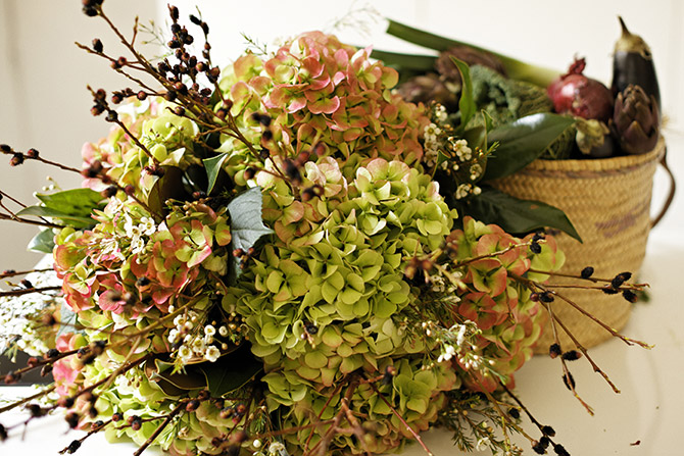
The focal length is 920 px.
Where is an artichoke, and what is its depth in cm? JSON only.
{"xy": [635, 120], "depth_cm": 109.7}
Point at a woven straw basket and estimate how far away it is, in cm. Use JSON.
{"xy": [599, 230], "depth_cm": 111.2}
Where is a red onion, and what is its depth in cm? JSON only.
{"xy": [581, 94], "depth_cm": 112.6}
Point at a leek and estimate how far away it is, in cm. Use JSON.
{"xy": [445, 44], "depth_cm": 131.2}
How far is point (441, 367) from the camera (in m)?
0.916
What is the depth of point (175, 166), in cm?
90.5
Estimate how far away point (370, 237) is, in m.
0.886
